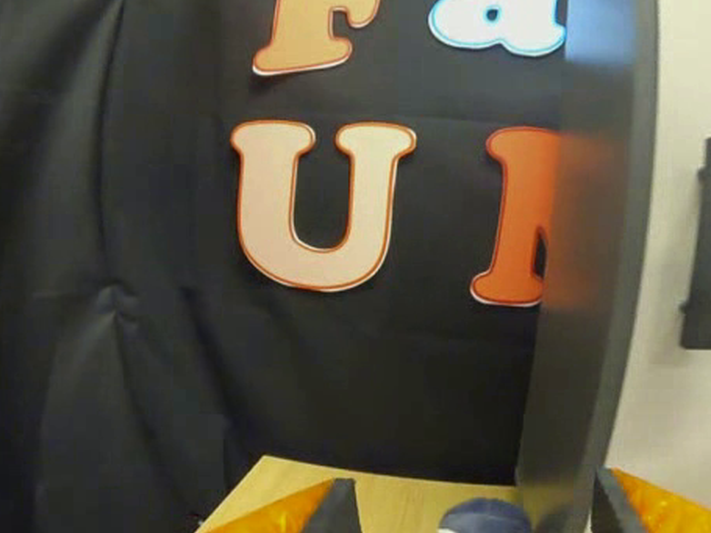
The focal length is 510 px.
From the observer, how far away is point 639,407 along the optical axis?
281mm

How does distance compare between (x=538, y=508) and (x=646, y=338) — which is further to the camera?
(x=538, y=508)

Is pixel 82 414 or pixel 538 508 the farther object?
pixel 82 414

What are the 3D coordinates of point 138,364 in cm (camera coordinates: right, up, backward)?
(-43.6, -21.4, -90.5)

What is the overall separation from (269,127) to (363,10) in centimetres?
28.8

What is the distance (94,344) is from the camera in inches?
33.17

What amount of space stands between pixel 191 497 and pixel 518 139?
1059 mm

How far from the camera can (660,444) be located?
0.279m

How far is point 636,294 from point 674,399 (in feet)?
0.293

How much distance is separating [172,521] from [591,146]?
1.126 metres

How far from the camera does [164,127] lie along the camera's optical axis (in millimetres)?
869

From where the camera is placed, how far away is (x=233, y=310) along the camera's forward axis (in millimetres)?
902

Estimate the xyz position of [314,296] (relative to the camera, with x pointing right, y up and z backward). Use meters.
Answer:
(-0.070, -0.057, -0.844)

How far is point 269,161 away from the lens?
0.840 meters

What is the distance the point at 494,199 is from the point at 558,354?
0.361m

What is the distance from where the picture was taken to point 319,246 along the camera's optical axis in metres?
0.833

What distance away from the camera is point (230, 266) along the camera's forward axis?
2.933 feet

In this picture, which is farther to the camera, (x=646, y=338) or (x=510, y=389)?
(x=510, y=389)

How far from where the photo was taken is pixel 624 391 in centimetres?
28.4

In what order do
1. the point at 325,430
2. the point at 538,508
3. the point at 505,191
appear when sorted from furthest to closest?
the point at 325,430 > the point at 505,191 > the point at 538,508

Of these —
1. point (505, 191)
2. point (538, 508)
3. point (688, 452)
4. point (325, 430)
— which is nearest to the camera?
point (688, 452)

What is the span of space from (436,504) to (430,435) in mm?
142

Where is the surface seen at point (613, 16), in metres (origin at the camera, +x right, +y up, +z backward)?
(0.192, 0.229, -0.310)
